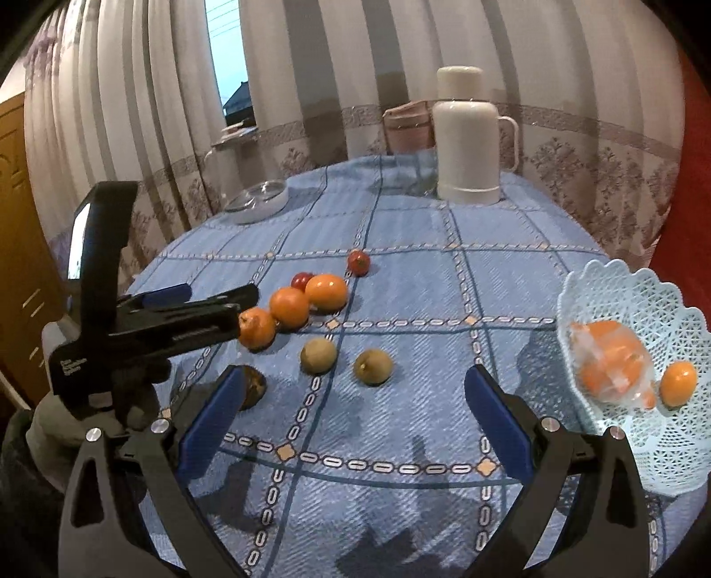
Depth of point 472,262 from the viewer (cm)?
28.9 centimetres.
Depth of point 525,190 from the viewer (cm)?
44.5 centimetres.
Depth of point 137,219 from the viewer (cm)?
73.7 centimetres.
